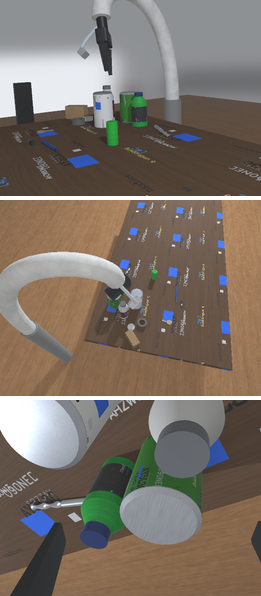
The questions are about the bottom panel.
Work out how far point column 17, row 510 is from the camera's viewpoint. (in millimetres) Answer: The camera is 436 millimetres from point column 17, row 510.
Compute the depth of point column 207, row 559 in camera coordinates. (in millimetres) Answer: 1513 millimetres.
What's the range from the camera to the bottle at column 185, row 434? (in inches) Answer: The bottle at column 185, row 434 sits about 4.7 inches away.
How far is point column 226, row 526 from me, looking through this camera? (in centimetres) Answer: Close to 127.6 centimetres.
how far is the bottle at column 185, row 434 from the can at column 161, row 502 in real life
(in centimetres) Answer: Just about 8.0 centimetres.
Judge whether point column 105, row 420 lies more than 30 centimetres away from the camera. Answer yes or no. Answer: No
